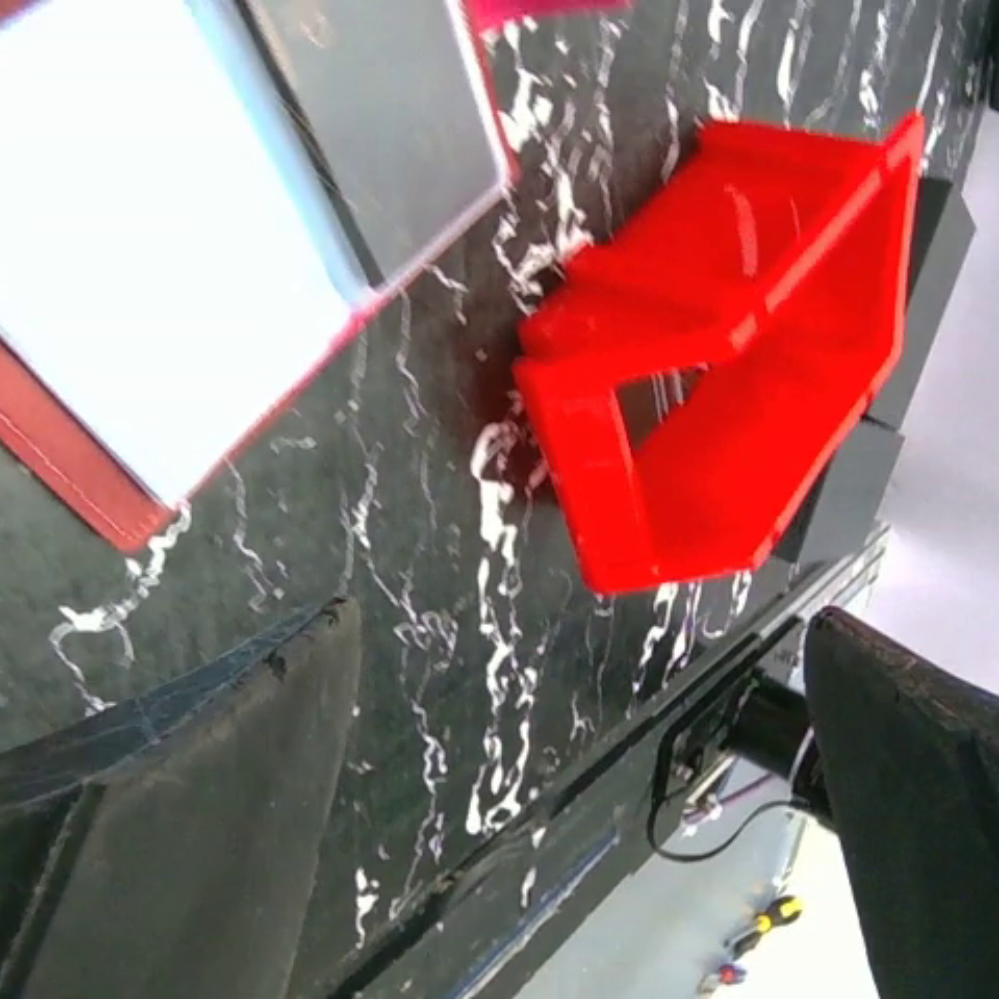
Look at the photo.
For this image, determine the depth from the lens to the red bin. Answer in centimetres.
28.3 cm
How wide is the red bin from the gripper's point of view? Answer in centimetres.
17.8 cm
